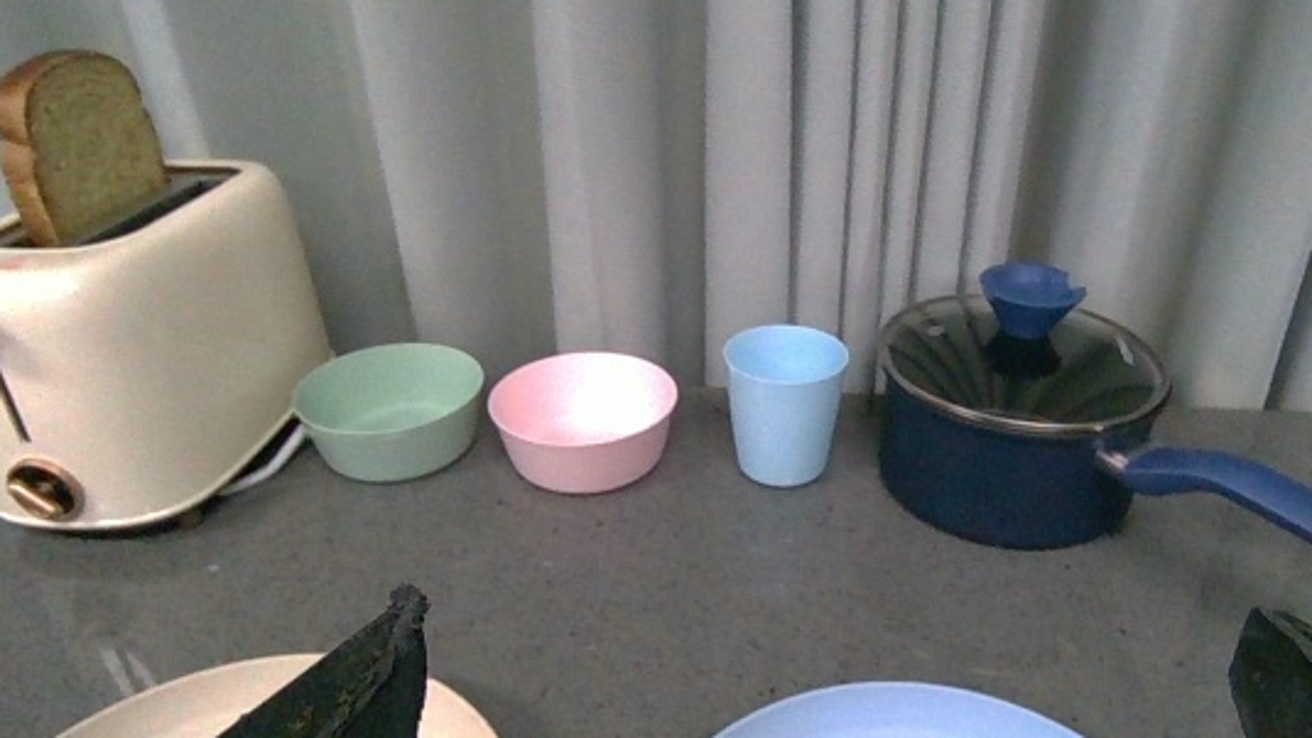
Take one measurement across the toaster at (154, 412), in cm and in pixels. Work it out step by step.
Real span ≈ 15.5 cm
Opposite edges: (97, 239), (187, 512)
Apparent span = √((187 - 97)² + (512 - 239)²) = 287 px
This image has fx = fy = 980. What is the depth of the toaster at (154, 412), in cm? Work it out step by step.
Depth = focal length · real span / apparent span = 980 · 15.5 / 287 = 52.9 cm
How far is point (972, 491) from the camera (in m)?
0.547
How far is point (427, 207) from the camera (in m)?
0.653
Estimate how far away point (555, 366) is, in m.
0.658
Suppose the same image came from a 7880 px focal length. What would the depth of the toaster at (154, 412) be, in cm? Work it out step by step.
Depth = focal length · real span / apparent span = 7880 · 15.5 / 287 = 425.6 cm
